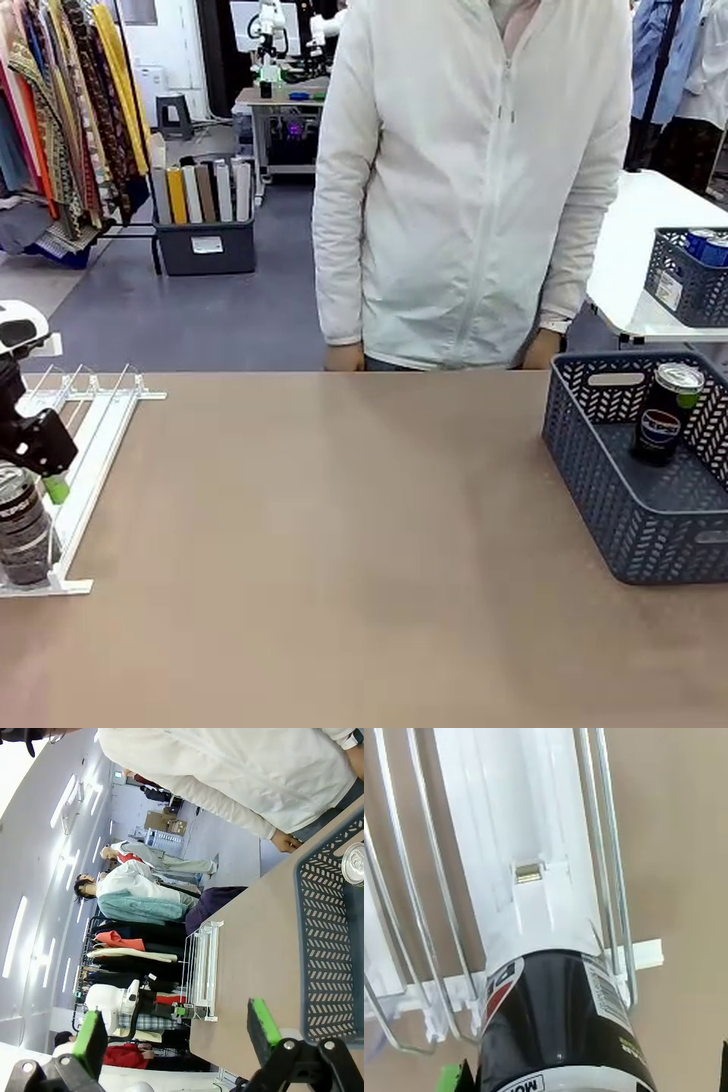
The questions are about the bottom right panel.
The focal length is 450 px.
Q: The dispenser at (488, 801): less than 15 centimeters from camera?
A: No
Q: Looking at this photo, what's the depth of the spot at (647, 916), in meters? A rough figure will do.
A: Approximately 0.25 meters
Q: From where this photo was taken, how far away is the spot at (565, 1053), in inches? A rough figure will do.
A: Approximately 5 inches
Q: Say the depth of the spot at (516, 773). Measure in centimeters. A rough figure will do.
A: Approximately 21 centimeters
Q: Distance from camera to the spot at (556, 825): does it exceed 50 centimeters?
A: No
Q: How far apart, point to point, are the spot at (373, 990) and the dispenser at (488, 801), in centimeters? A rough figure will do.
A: Approximately 12 centimeters
